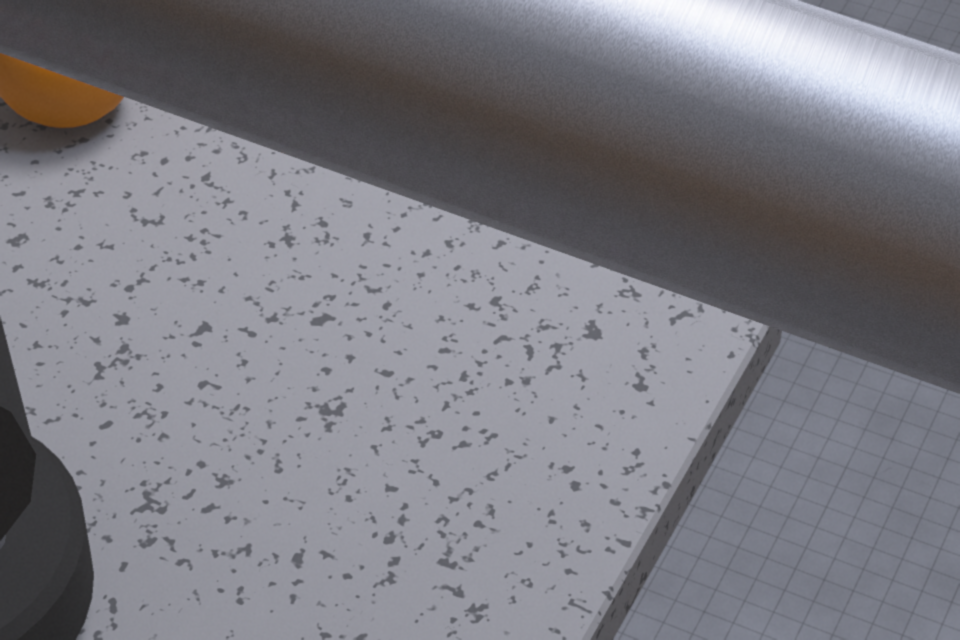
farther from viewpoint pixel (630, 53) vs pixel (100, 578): pixel (100, 578)
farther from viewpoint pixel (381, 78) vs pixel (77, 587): pixel (77, 587)
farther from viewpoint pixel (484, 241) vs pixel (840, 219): pixel (484, 241)
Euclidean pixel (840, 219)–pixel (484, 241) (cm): 41.6
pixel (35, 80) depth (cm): 84.2
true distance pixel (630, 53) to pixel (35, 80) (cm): 46.5
